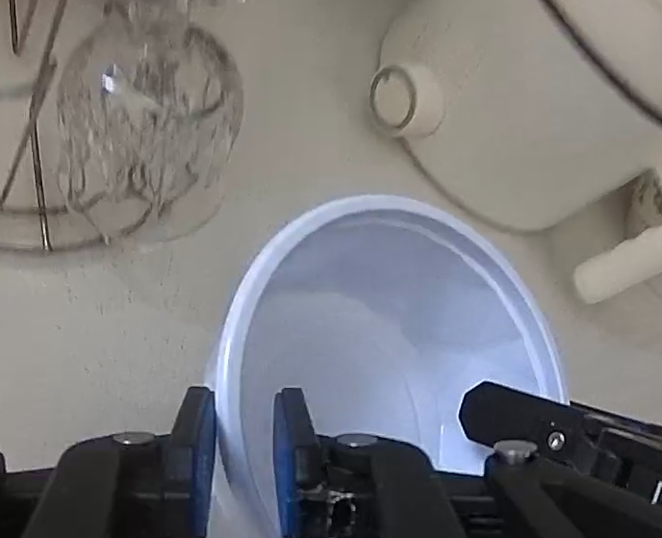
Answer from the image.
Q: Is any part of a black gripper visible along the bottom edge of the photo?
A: Yes, it is.
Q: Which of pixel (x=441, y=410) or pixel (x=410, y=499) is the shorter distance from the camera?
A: Pixel (x=410, y=499).
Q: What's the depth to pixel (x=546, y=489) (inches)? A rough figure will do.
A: ~4 in.
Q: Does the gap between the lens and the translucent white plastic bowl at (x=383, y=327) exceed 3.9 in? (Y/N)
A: Y.
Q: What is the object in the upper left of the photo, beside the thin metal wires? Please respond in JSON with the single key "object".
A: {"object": "clear glass vessel"}
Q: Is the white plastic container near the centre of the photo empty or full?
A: Empty
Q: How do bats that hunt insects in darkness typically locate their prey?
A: They typically use echolocation, emitting sounds and listening for the returning echoes.
